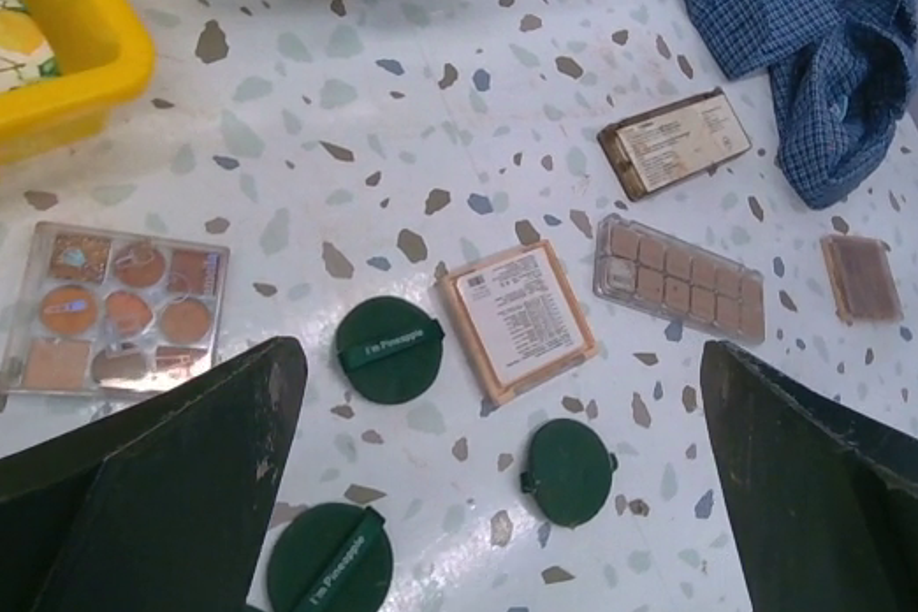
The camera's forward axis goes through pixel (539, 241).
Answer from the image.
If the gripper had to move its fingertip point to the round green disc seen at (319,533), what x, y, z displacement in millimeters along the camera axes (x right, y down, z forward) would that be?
(-83, 97, 134)
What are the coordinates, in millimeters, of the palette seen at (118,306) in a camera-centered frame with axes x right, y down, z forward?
(-168, 26, 272)
